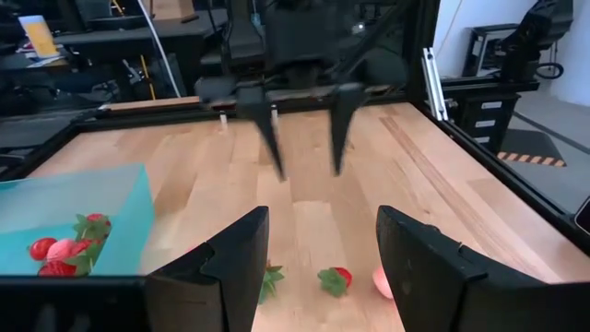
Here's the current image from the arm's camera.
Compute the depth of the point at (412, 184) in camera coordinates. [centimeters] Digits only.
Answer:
40.5
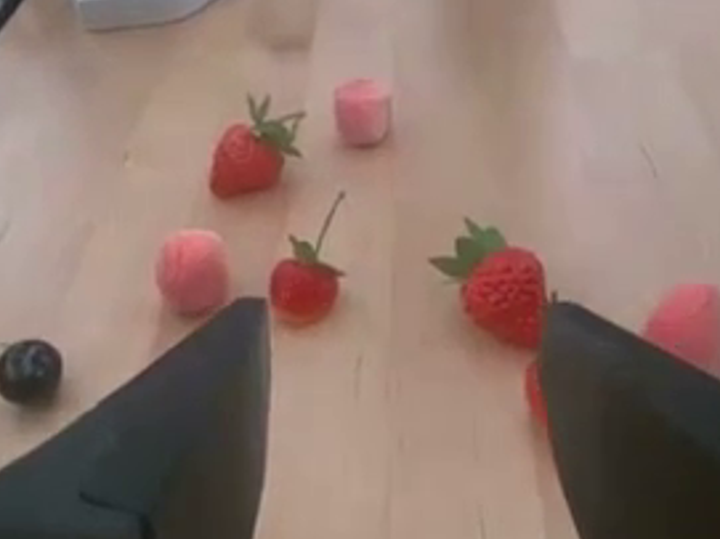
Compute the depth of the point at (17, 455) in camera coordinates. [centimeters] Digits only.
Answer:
31.6
